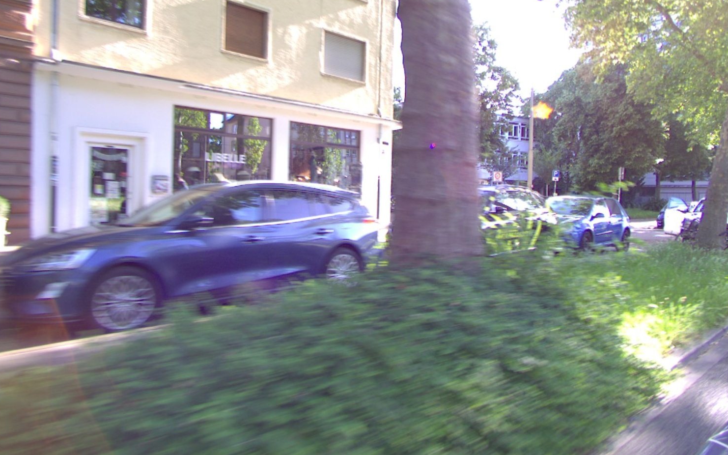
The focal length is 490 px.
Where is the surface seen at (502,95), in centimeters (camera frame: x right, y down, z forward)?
(954, -879, 3398)

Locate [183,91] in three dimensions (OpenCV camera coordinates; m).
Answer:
(-4.98, -3.58, 12.92)

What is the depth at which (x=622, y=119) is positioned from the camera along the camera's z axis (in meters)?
39.7

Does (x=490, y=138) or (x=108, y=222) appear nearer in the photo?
(x=108, y=222)

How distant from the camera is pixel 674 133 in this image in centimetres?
4806

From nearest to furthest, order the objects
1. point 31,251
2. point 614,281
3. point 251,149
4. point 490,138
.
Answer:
1. point 31,251
2. point 614,281
3. point 251,149
4. point 490,138

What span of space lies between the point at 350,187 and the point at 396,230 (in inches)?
104

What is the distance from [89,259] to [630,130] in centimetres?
4314

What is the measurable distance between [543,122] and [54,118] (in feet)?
197

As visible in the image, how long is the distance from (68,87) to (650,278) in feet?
40.7

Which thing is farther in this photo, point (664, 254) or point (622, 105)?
point (622, 105)

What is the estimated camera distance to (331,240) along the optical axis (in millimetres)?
6075

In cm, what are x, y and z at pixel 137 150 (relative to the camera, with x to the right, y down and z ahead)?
(-597, -195, 1238)

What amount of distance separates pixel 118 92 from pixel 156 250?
8974 millimetres

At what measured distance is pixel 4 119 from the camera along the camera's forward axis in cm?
1012

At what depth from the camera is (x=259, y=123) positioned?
1989 centimetres

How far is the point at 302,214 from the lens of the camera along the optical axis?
19.6ft

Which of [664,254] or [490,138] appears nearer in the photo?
[664,254]

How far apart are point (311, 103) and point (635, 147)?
33882mm

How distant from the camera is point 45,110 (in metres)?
10.7

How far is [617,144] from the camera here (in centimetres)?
3994

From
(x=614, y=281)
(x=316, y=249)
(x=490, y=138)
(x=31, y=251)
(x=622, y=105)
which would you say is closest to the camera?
(x=31, y=251)

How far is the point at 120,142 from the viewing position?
1218cm
